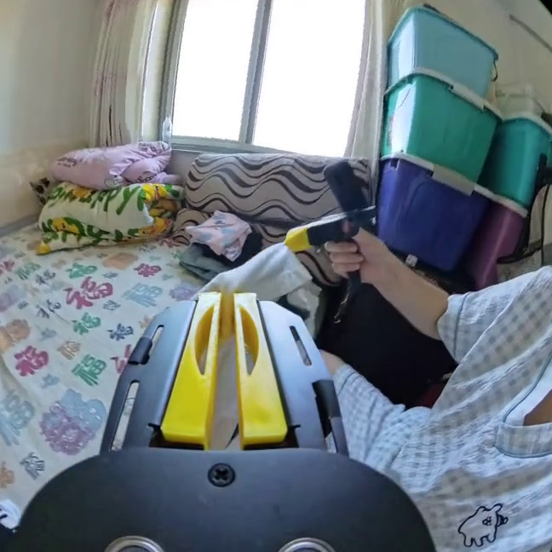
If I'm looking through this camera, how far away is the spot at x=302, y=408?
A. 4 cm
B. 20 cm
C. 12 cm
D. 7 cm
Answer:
D.
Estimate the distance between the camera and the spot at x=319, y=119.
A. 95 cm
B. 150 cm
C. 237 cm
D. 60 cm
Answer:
B.
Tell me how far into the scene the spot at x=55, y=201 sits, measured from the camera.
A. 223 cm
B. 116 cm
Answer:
B.
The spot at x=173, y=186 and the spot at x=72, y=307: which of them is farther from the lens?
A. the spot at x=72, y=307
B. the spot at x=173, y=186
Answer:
B.
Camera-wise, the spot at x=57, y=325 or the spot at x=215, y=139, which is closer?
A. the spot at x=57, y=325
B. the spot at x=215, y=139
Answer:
A.
